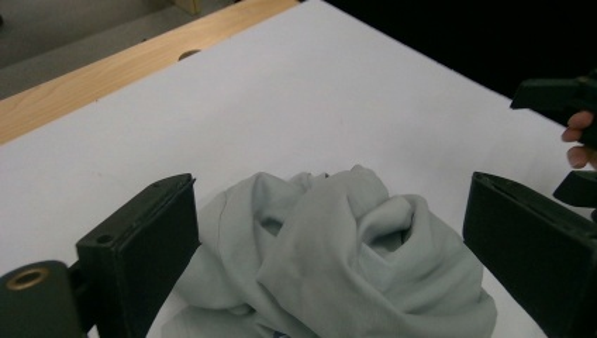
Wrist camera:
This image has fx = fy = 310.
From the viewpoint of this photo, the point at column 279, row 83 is 401 millimetres away.
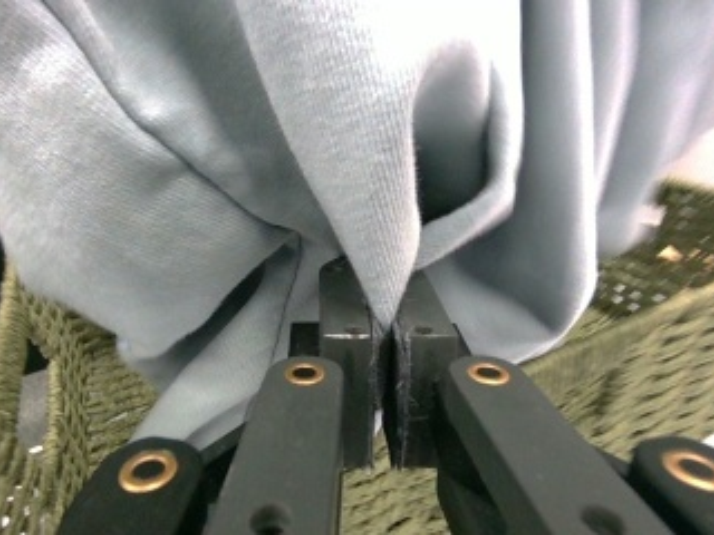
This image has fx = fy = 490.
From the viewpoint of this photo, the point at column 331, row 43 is 64 millimetres away.
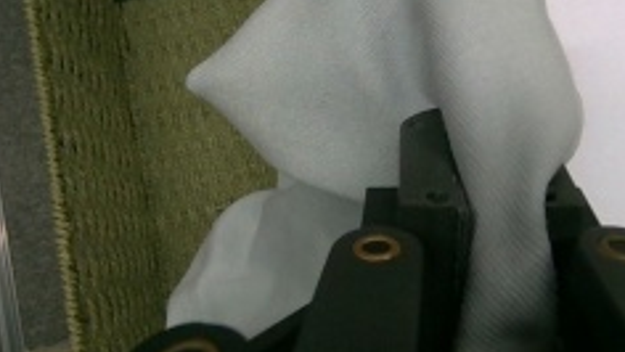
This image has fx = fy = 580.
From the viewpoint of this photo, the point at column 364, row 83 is 115 millimetres away.
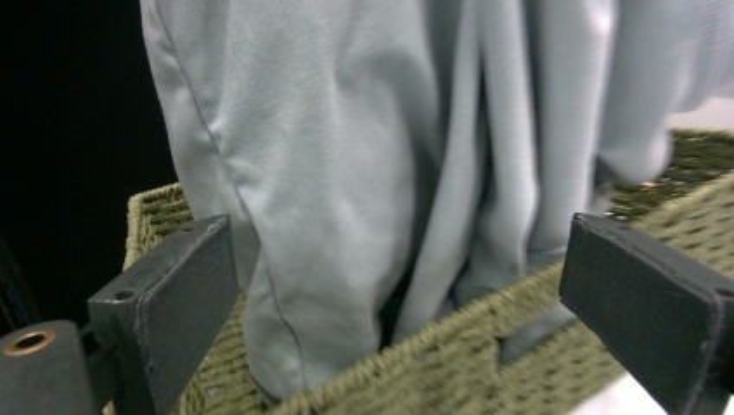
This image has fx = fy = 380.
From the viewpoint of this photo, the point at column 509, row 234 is 151 millimetres away.
